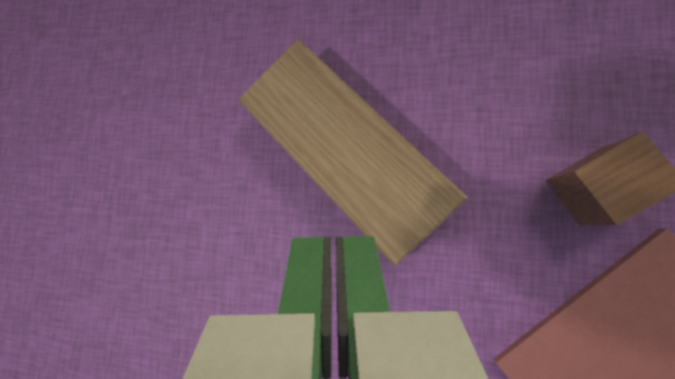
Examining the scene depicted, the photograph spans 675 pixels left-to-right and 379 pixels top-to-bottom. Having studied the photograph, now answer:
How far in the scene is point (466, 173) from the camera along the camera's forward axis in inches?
6.83

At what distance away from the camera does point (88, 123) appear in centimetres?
22.5

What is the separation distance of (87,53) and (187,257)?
17.2 centimetres

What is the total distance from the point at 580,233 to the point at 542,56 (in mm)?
96

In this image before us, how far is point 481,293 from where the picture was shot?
0.165m

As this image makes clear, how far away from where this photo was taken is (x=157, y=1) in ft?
0.741

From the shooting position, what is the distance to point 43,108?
0.234m

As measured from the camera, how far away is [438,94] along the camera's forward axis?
0.181 meters

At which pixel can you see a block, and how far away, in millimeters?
[351,153], 159 millimeters

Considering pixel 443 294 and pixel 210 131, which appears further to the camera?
pixel 210 131

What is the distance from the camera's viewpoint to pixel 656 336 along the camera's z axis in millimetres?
145

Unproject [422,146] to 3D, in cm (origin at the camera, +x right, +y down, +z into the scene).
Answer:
(4.8, -2.4, 17.9)

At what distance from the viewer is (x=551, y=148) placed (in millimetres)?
167

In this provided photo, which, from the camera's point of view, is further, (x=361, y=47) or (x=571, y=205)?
(x=361, y=47)

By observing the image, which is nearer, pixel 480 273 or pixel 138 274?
pixel 480 273

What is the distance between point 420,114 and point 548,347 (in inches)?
5.29

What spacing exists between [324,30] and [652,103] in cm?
18.1

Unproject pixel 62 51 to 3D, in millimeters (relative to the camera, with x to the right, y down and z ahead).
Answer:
(-205, -104, 237)
